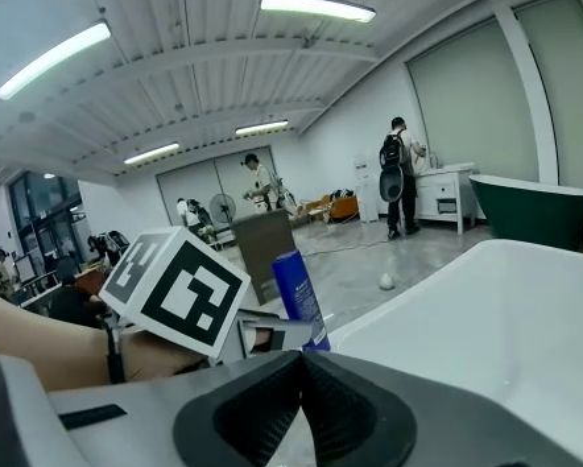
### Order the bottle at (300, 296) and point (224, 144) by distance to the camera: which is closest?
The bottle at (300, 296)

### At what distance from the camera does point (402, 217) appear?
Approx. 2.47 metres

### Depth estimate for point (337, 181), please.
Approx. 4.86 metres

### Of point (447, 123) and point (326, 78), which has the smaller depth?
Point (447, 123)

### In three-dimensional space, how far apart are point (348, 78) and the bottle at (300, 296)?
Approx. 4.25 metres

